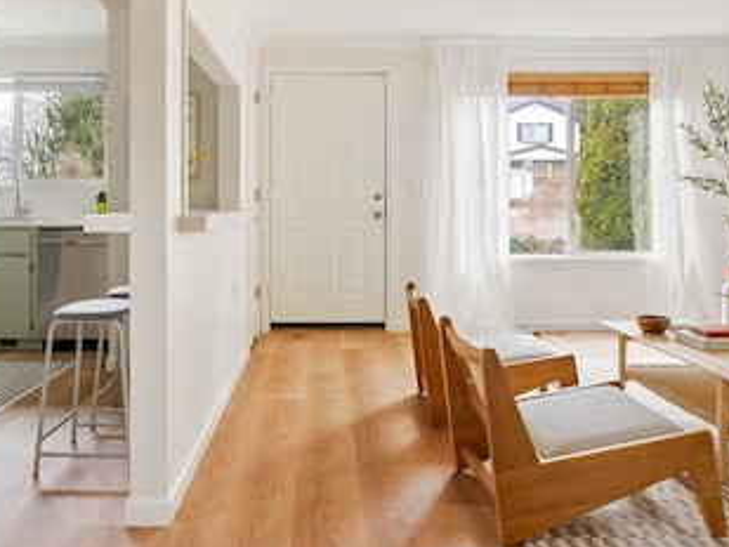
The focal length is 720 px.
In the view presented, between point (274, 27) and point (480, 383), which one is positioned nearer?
point (480, 383)

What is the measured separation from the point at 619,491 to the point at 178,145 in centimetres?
181

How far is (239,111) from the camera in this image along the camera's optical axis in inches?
180

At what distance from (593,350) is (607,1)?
238cm

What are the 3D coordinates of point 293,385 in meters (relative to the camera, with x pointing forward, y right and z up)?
(4.13, -0.41, -0.62)

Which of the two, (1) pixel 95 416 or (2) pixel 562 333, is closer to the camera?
(1) pixel 95 416

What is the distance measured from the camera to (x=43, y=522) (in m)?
2.39

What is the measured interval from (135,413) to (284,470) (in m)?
0.74

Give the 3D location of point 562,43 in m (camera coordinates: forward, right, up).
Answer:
(5.71, 1.59, 1.87)

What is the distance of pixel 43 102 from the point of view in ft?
18.0

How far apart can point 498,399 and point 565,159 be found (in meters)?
4.35

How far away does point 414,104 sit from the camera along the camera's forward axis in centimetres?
575

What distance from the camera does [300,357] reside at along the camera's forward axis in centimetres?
487

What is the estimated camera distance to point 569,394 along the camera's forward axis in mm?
2669

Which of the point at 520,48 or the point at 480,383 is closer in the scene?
the point at 480,383

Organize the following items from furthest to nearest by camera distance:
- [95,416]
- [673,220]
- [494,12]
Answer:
[673,220]
[494,12]
[95,416]

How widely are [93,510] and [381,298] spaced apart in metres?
3.61

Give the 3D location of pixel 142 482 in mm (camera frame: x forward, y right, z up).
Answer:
(2359, -716, -662)

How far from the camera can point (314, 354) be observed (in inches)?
194

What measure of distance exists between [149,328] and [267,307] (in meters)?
3.48

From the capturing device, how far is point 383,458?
2.99 meters

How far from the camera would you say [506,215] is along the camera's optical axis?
5738mm

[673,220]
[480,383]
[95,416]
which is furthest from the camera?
[673,220]
